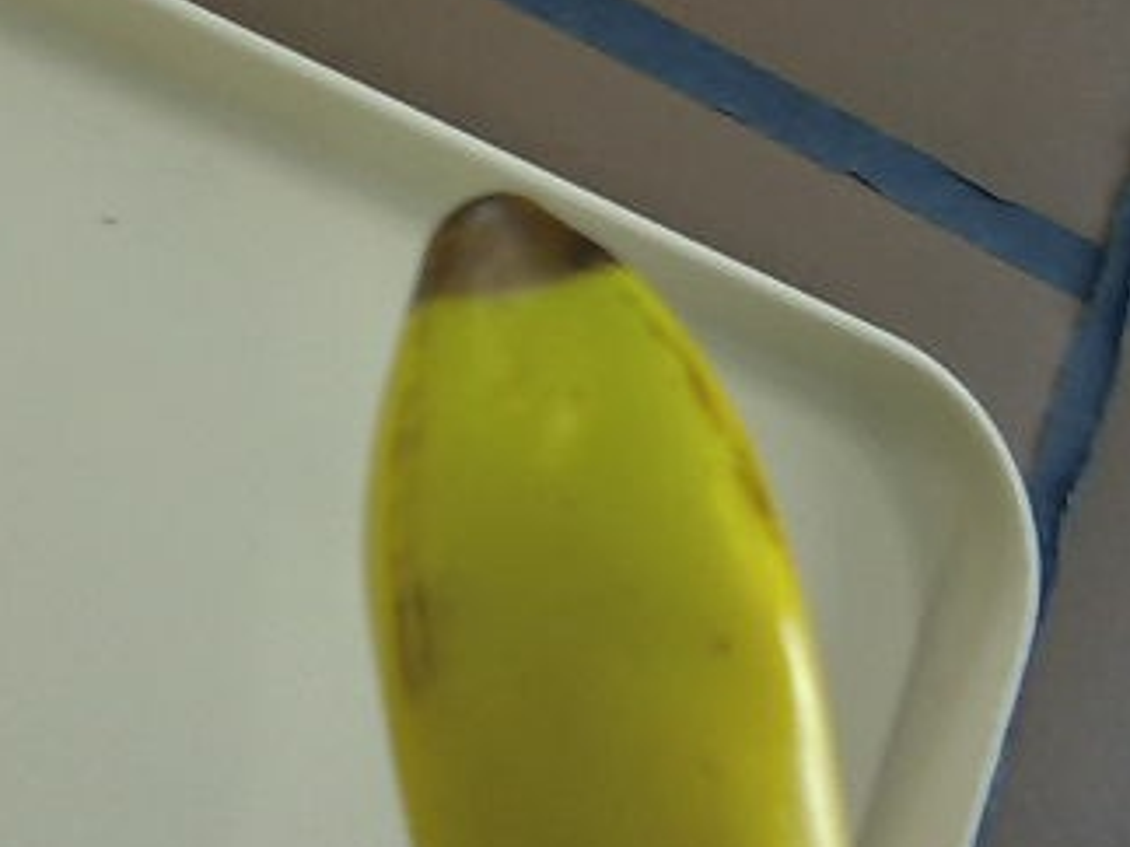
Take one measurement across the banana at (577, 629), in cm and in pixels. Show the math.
Actual span ≈ 2.9 cm
Opposite edges: (380, 660), (799, 596)
Span in the image = √((799 − 380)² + (660 − 596)²) = 424 px
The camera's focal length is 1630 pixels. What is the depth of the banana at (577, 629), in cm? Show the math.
Distance = focal length × actual span ÷ span in the image = 1630 × 2.9 ÷ 424 = 11.1 cm
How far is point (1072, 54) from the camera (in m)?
0.27
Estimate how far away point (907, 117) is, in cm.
26.0
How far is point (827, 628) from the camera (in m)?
0.24
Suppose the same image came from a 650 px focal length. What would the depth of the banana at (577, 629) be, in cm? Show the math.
Distance = focal length × actual span ÷ span in the image = 650 × 2.9 ÷ 424 = 4.4 cm
